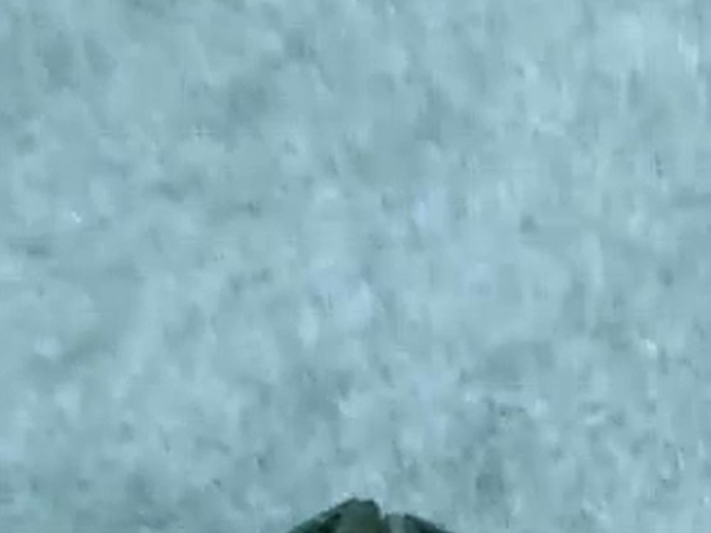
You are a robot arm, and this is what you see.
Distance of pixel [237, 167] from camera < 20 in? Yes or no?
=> yes
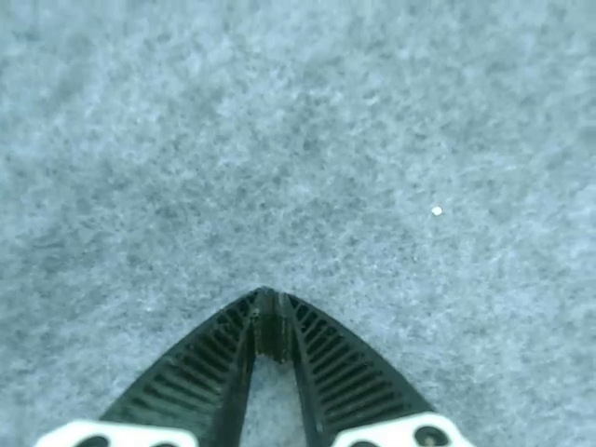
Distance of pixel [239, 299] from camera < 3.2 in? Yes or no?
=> no
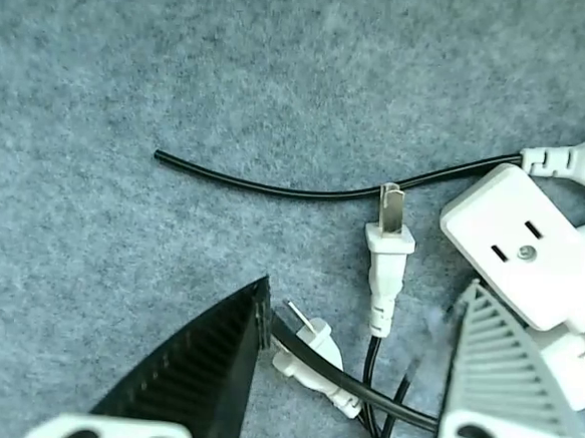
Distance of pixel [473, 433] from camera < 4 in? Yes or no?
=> yes
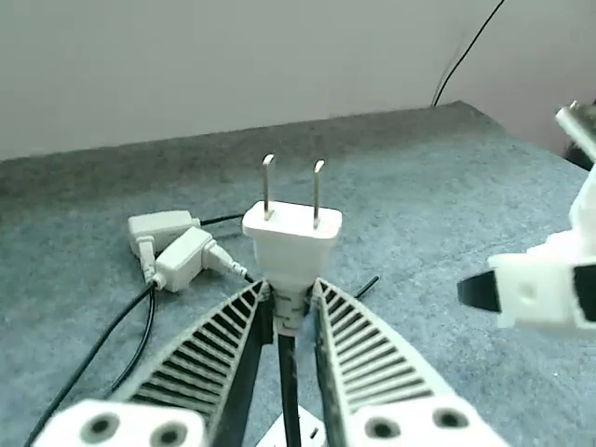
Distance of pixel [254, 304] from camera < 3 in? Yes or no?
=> no
